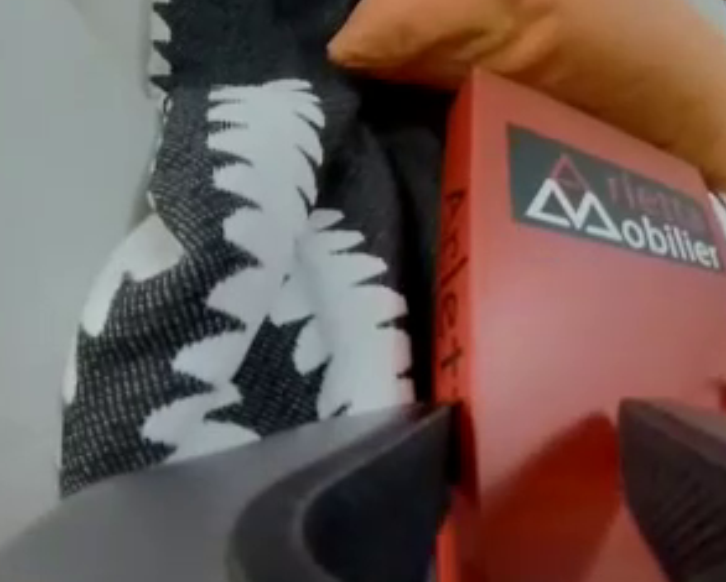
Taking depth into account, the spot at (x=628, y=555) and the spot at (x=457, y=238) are 0.125 metres apart.
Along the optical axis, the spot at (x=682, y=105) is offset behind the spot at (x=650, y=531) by 0.069 metres.
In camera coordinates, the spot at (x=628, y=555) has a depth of 0.090 metres.
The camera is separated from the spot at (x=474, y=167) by 0.136 metres.
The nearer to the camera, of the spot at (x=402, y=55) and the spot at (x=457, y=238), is the spot at (x=457, y=238).
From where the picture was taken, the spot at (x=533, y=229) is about 0.129 metres away.
